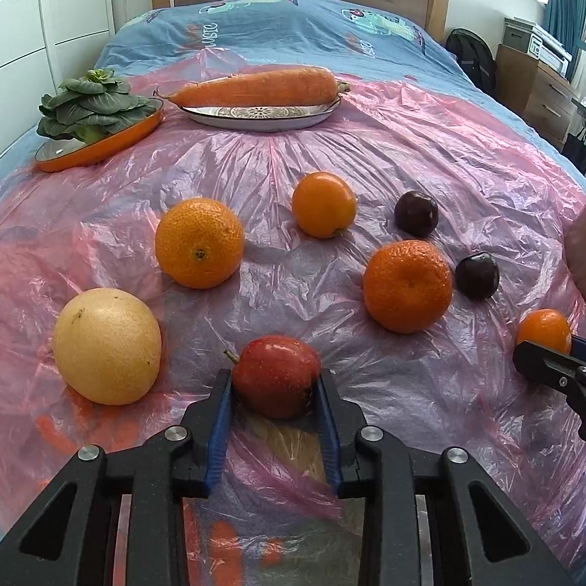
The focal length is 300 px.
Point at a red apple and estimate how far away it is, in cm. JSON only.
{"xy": [276, 371], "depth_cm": 10.0}
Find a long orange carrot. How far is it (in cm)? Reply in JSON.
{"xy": [303, 86], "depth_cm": 25.5}
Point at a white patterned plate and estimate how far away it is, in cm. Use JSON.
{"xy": [249, 118], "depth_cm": 23.1}
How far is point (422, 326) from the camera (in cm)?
12.3
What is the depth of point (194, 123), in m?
0.255
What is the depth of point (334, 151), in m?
0.211
